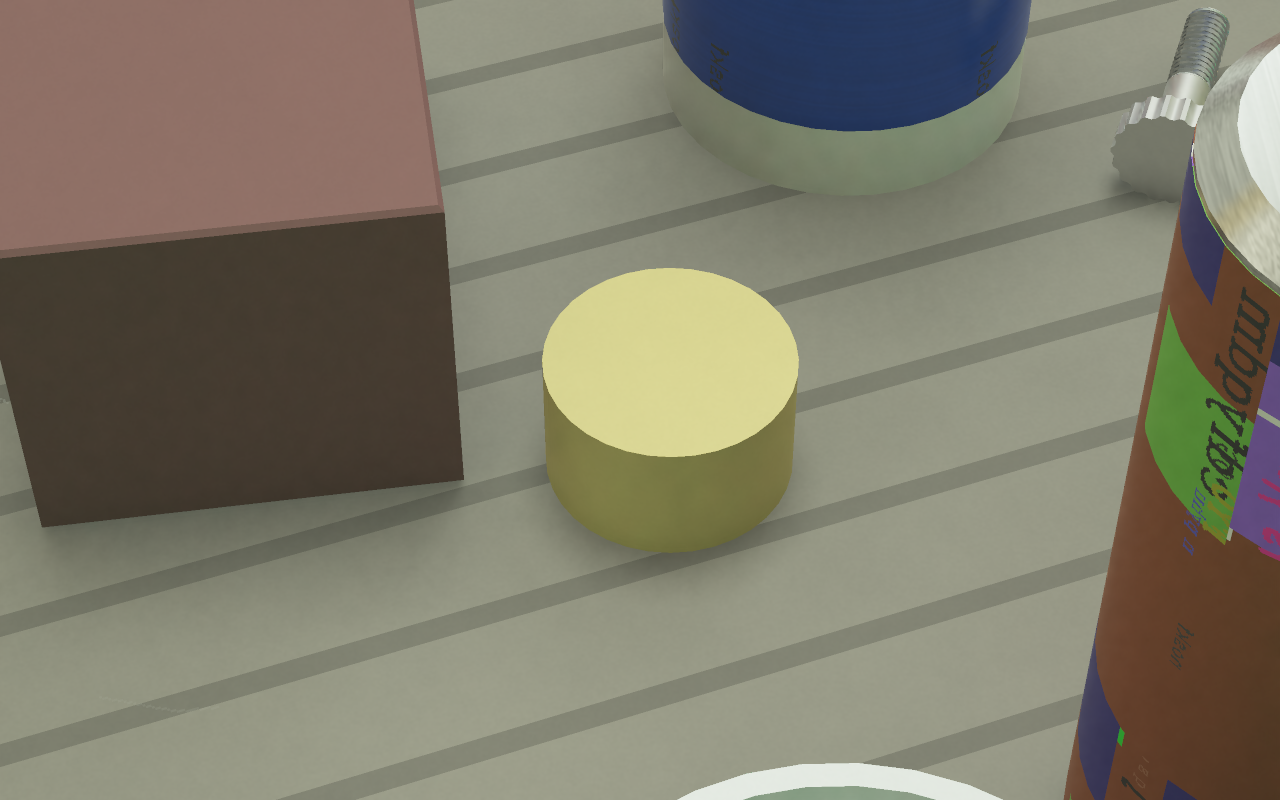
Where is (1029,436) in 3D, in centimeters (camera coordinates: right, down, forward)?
(6.2, 0.6, 44.8)

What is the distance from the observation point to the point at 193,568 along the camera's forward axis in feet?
1.412

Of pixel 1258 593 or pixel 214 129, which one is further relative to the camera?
pixel 214 129

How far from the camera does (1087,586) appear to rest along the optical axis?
0.428m

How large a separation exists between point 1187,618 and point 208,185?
0.153 m

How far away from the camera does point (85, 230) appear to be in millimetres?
394

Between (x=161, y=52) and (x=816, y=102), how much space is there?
4.40 inches

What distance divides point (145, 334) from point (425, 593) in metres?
0.058

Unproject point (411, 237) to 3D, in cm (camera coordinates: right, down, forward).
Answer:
(-3.2, -2.3, 40.0)

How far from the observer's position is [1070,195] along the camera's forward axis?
484 millimetres

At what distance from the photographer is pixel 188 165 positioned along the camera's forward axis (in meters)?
0.403

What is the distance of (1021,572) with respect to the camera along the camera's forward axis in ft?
1.410

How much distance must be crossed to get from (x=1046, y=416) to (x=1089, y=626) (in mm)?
42

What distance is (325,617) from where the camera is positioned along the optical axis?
0.424m

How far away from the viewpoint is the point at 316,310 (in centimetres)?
40.8

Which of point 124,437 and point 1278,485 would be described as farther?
point 124,437

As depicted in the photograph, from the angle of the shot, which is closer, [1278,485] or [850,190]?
[1278,485]
